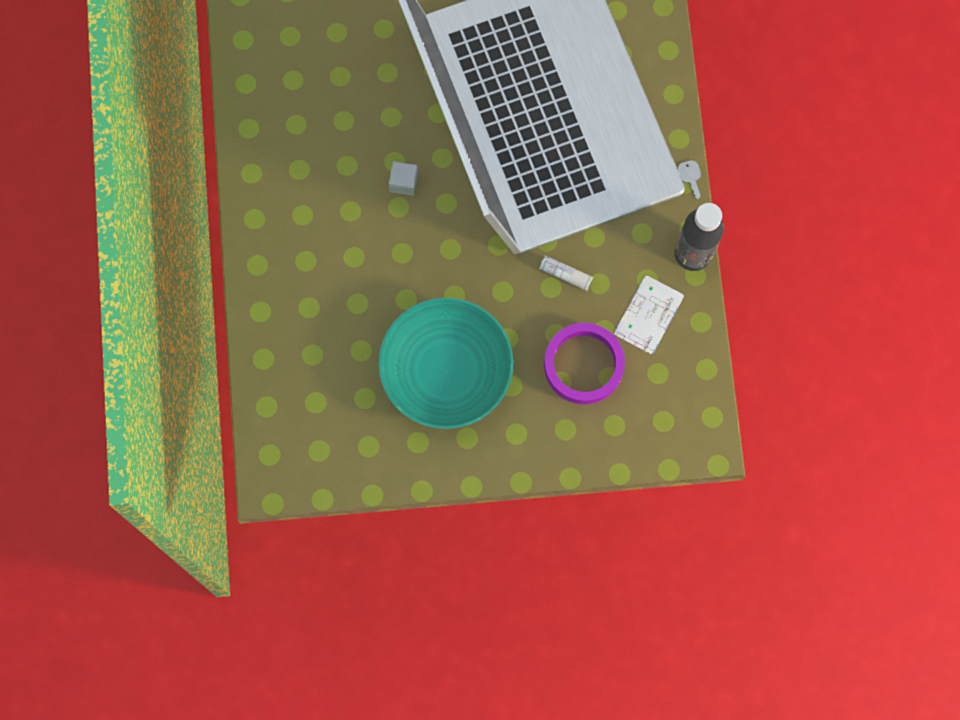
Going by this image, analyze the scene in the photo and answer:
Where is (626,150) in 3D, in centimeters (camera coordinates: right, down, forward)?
(18.3, -26.2, 235.2)

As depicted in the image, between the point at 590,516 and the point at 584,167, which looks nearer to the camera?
the point at 584,167

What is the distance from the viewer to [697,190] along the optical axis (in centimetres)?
235.1

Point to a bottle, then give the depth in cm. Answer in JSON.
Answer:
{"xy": [699, 237], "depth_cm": 221.4}

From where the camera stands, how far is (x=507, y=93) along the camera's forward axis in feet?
7.765

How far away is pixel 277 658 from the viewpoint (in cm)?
287.8

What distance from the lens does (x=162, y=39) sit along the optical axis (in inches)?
104.11

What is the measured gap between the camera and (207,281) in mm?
2955

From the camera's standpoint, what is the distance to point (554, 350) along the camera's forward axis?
7.478 ft

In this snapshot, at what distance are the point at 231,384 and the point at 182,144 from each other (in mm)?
613

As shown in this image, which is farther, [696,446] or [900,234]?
[900,234]

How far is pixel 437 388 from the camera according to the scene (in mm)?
2287

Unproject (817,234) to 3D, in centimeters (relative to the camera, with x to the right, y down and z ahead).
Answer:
(54.6, -20.3, 304.3)

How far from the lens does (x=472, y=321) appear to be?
2.291m

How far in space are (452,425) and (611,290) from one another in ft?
0.877

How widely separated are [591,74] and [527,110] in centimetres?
9.5

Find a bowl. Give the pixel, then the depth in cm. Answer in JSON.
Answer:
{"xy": [446, 363], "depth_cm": 229.5}

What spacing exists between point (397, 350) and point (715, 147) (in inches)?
38.87
